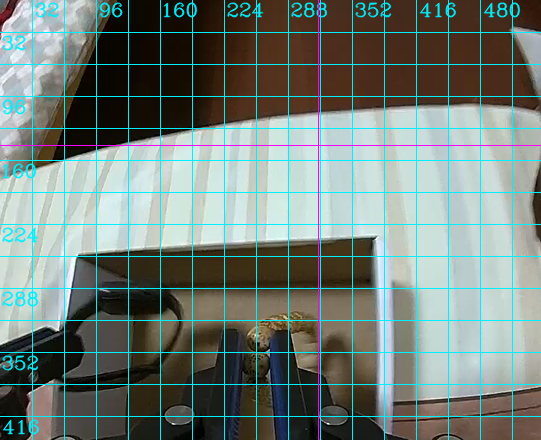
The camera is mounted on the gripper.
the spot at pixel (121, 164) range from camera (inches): 12.7
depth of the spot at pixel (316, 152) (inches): 10.8
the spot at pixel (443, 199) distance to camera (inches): 9.3
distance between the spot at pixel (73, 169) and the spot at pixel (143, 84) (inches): 32.6
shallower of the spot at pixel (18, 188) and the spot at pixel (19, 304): spot at pixel (19, 304)
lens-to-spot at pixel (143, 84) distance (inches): 42.0
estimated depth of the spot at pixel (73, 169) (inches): 13.6
